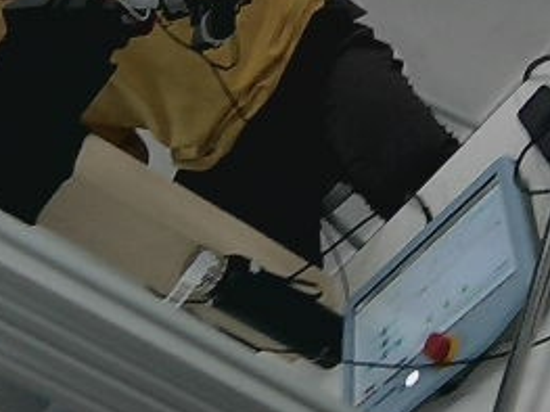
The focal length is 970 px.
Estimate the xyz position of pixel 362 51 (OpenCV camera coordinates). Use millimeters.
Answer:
(143, -252, 1557)

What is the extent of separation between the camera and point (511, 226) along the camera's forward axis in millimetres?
983

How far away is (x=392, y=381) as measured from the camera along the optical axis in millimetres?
1034

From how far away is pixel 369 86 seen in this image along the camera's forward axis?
147.8cm

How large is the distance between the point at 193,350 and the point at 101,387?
0.046 m

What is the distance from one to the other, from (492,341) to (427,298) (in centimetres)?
15.3

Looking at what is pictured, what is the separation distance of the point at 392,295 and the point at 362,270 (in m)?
0.138

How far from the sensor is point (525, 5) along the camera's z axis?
2421 mm

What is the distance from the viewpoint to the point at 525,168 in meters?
1.055

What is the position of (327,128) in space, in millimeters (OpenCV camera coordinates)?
(81, -120, 1488)

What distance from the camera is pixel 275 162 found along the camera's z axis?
160.4 cm

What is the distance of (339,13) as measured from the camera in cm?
162.6

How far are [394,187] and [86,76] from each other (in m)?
0.484

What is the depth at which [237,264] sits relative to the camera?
1.176 metres

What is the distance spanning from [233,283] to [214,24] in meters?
0.326

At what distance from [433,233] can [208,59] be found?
0.590 metres

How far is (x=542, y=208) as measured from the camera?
99.2 centimetres

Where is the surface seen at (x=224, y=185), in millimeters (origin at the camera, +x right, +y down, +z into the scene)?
(-84, -36, 1648)
